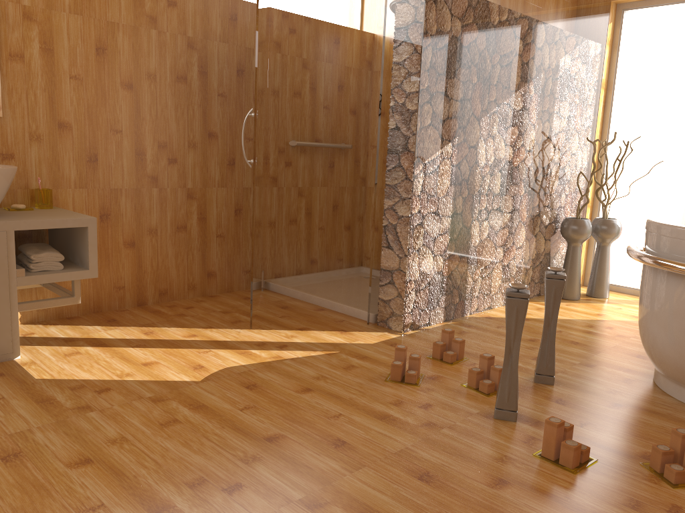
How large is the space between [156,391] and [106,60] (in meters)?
1.75

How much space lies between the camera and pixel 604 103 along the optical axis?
421cm

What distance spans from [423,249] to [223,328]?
1.08 metres

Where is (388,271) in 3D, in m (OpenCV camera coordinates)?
(0.24, 0.08, 3.02)

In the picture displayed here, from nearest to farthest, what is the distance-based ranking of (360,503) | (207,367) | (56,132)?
(360,503) < (207,367) < (56,132)

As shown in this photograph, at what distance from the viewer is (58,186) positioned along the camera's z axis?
9.56 feet

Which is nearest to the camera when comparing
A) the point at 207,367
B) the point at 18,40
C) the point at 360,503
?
the point at 360,503

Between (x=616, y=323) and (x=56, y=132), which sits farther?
(x=616, y=323)

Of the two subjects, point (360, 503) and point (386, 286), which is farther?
point (386, 286)

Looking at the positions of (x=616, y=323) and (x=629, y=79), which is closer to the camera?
(x=616, y=323)

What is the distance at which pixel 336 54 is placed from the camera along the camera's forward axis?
4034 millimetres

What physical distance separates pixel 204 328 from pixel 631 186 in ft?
10.2

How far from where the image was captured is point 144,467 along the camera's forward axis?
1.67m

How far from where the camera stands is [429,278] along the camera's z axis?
307 centimetres

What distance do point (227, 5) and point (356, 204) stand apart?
1.64 m

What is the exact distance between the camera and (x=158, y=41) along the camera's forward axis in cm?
315

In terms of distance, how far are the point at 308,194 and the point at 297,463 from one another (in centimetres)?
255

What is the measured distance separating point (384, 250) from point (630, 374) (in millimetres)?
1255

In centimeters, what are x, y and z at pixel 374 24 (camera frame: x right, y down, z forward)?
(23, -167, 425)

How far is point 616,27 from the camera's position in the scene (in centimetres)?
412

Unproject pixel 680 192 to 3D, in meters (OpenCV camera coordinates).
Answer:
(2.26, -0.43, 3.97)

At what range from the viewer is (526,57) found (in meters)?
3.39

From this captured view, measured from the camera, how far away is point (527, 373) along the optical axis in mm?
2551
